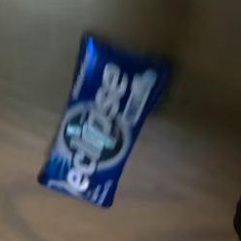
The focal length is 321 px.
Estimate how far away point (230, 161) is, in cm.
15.7
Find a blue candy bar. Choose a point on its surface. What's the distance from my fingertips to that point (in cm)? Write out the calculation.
Where the fingertips would meet: pixel (91, 195), depth: about 9.9 cm
Blue candy bar: pixel (102, 120), depth: about 13.4 cm
Ahead = object depth - fingertip depth = 13.4 - 9.9 = 3.5 cm
Right of the fingertips: about 0.5 cm
Down from the fingertips: about -2.1 cm
Straight-line distance = sqrt(ahead^2 + right^2 + down^2) = sqrt(3.5^2 + 0.5^2 + (-2.1)^2) = 4.1 cm
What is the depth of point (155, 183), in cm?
16.7
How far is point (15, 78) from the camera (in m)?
0.16
